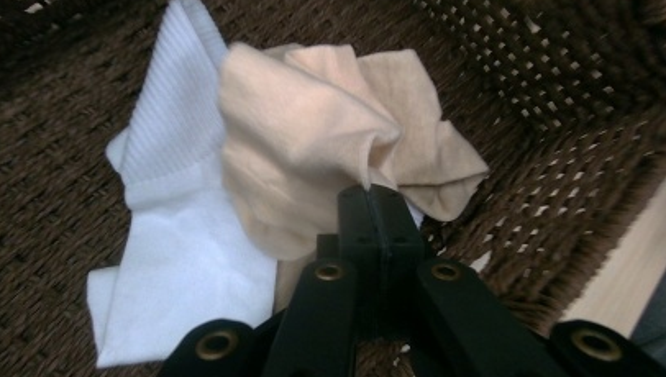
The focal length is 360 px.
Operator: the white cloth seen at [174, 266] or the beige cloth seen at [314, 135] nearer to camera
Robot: beige cloth
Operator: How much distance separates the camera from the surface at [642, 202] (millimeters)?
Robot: 147
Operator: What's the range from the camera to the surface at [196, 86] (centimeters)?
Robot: 18.3
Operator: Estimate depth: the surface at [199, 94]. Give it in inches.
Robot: 7.2
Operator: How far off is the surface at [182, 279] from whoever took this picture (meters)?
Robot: 0.185
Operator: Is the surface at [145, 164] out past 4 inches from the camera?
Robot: Yes.
